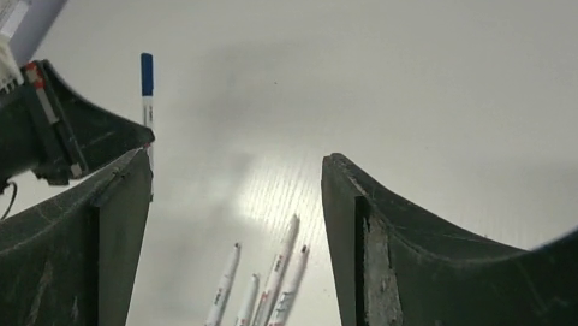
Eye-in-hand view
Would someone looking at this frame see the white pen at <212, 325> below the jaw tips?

Yes.

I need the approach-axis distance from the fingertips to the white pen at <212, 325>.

1.3 in along the approach axis.

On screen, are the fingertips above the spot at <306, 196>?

Yes.

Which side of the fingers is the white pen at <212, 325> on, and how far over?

Probably 1.4 in to the left.

